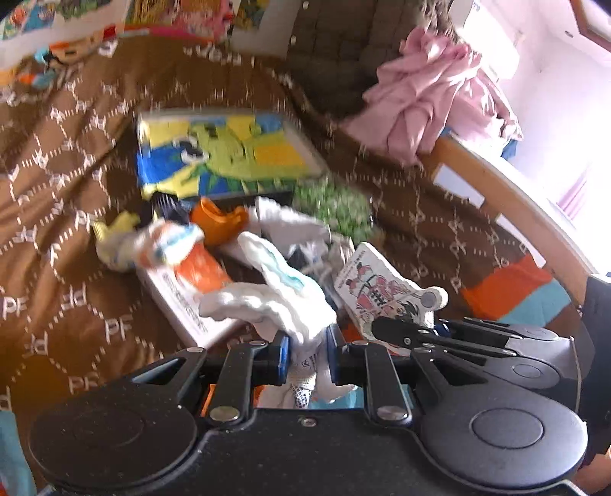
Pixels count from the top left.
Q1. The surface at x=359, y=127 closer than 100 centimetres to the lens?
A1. Yes

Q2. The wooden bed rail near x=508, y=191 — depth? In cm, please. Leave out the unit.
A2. 49.7

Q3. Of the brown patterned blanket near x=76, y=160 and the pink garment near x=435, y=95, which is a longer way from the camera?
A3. pink garment

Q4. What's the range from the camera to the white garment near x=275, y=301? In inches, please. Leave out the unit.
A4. 5.6

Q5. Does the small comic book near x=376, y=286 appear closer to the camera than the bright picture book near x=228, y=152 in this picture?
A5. Yes

